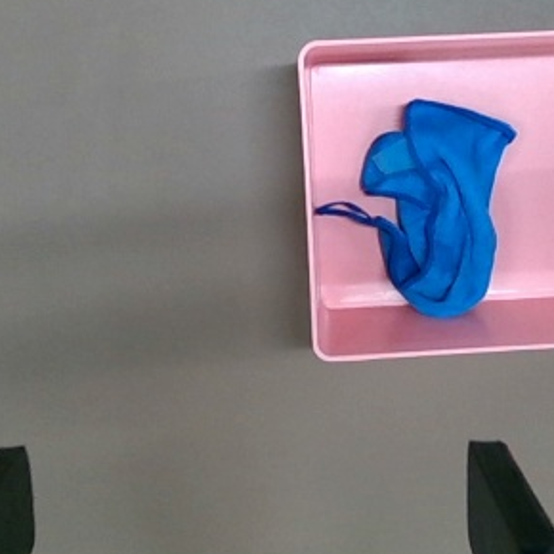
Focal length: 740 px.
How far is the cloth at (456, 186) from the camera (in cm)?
63.4
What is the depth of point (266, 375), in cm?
67.0
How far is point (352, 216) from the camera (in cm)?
64.2
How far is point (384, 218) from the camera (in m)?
0.649
